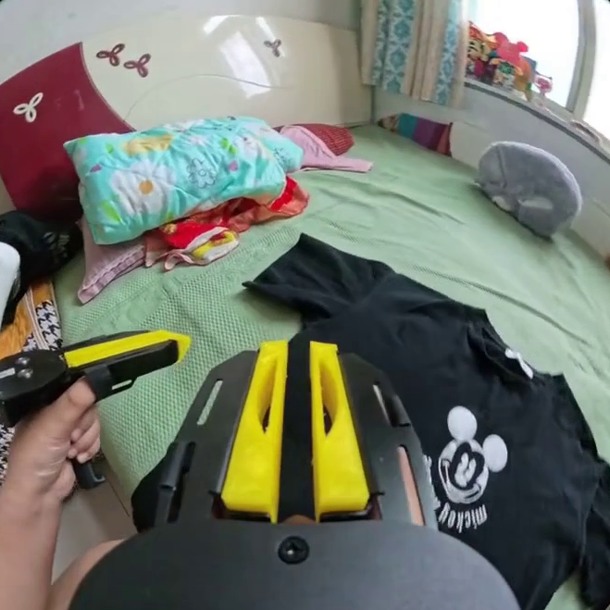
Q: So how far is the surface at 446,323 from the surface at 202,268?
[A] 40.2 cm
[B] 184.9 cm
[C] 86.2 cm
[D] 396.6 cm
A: A
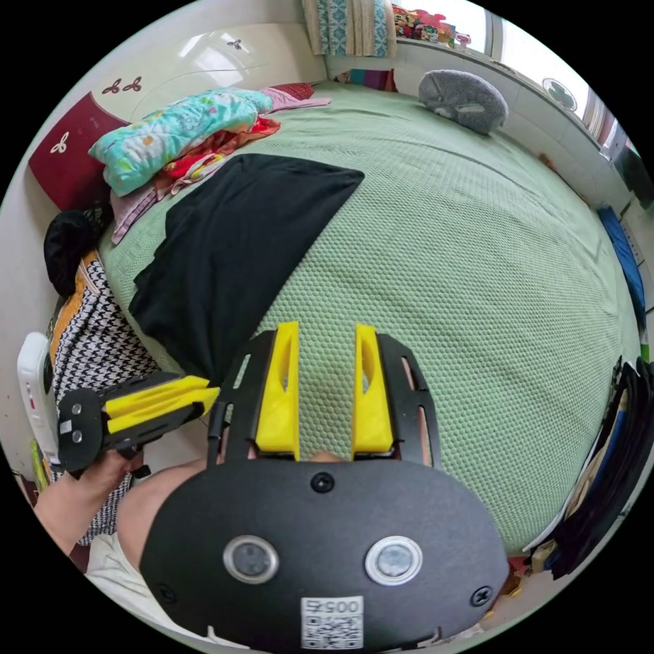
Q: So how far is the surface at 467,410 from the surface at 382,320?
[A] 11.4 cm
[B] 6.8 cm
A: A
